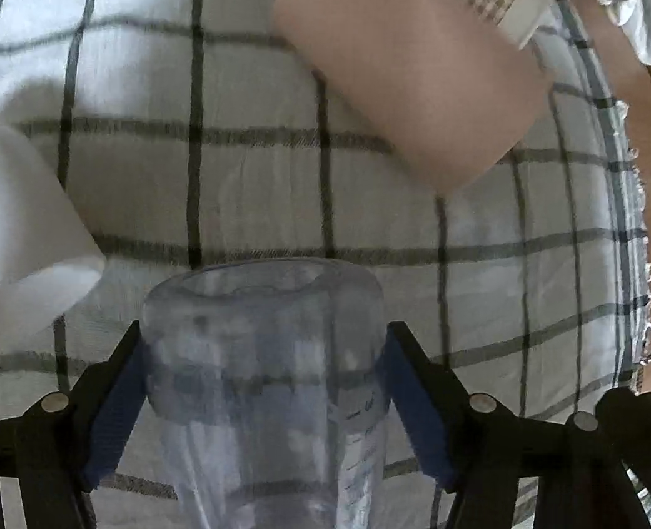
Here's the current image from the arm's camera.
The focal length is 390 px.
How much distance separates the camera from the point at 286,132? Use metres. 0.162 metres
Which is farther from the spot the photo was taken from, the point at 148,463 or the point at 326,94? the point at 326,94
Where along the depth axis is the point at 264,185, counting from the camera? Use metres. 0.158 metres
